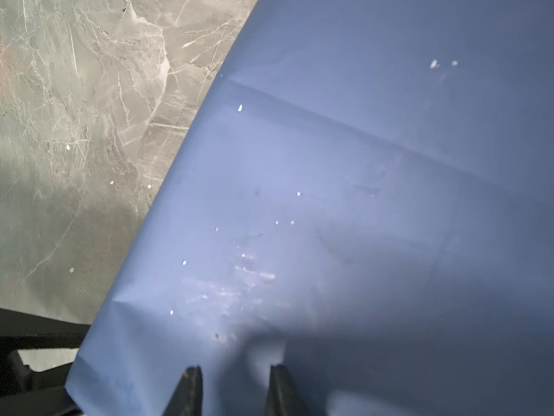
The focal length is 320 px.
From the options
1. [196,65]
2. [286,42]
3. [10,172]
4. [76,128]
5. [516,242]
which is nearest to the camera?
[516,242]

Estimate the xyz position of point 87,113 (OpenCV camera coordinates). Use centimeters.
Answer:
(-17.1, -8.0, 26.0)

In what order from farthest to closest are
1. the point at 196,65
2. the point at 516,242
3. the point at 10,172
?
1. the point at 10,172
2. the point at 196,65
3. the point at 516,242

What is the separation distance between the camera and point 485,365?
0.080 metres

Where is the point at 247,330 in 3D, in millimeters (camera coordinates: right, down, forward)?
(-10, 37, 101)

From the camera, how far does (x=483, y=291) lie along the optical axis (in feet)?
0.273

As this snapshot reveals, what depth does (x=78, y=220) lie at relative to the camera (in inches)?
9.50

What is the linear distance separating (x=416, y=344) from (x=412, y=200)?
3.5 centimetres

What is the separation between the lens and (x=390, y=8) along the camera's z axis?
10.1 centimetres

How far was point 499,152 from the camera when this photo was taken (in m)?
0.088

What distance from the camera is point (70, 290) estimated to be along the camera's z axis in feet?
0.758

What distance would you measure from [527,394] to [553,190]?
44 millimetres

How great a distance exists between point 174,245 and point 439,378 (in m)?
0.087

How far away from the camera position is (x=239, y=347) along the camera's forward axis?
10.1cm

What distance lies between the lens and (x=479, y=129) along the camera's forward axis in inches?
3.56

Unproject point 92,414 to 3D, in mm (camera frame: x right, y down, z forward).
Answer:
(-71, 74, 112)

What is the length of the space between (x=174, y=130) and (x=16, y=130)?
8.36 inches

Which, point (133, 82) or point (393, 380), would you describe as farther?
point (133, 82)

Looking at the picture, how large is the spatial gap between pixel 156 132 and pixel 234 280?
0.166 m

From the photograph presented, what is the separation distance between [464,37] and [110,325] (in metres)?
0.149

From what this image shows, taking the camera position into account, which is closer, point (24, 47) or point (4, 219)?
point (4, 219)

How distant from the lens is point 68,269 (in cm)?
23.6

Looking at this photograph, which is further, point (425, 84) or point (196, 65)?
point (196, 65)
